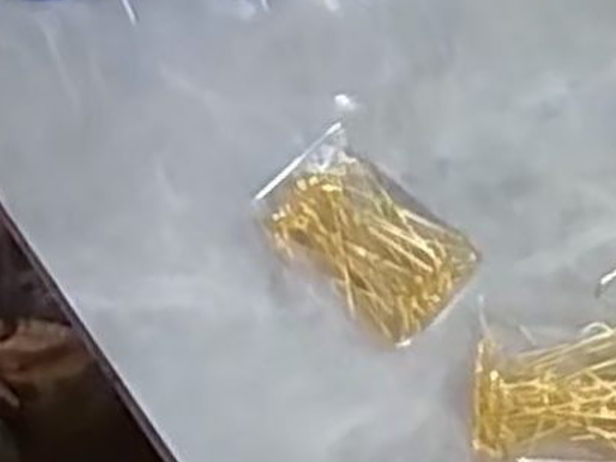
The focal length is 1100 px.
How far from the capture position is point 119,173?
1.410 feet

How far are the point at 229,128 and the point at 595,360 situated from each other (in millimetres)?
166

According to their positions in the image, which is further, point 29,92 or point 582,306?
point 29,92

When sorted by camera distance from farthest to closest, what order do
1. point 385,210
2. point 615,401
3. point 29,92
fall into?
point 29,92 > point 385,210 > point 615,401

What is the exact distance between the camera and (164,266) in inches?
16.02

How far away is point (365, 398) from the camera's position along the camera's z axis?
38.4cm

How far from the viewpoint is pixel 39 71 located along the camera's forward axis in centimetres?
45.3

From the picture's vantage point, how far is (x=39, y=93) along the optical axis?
0.45 metres

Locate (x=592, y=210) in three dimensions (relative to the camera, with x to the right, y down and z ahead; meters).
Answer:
(0.107, -0.008, 0.412)

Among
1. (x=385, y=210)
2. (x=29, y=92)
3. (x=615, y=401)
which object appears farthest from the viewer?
(x=29, y=92)

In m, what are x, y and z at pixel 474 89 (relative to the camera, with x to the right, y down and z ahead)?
(0.066, -0.057, 0.434)

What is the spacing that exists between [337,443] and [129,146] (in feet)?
0.47

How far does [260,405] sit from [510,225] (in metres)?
0.11

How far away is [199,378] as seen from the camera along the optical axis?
390 mm

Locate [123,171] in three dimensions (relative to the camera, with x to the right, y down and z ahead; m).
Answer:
(-0.071, -0.023, 0.430)

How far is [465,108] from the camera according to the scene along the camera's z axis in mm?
432

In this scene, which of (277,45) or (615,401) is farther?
(277,45)

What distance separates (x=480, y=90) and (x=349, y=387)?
0.13 m

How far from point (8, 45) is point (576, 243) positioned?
0.24m

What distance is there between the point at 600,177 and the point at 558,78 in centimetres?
4.6

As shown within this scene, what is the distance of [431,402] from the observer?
38.0 centimetres

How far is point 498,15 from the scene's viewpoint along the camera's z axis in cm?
45.2

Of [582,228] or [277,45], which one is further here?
[277,45]
